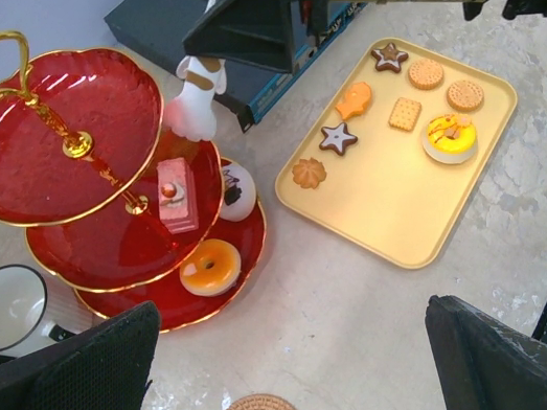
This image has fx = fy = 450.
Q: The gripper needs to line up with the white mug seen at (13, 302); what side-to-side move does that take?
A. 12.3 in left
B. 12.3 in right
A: A. 12.3 in left
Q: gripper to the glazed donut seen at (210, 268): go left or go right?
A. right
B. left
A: B. left
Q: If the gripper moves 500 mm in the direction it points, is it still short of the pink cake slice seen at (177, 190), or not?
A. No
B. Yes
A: A. No
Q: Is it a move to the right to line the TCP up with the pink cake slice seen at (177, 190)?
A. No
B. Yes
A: A. No
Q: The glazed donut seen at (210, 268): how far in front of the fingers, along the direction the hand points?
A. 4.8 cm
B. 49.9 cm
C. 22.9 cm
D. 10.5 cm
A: C. 22.9 cm
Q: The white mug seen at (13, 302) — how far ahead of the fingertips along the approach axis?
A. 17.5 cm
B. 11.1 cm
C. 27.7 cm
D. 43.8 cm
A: A. 17.5 cm
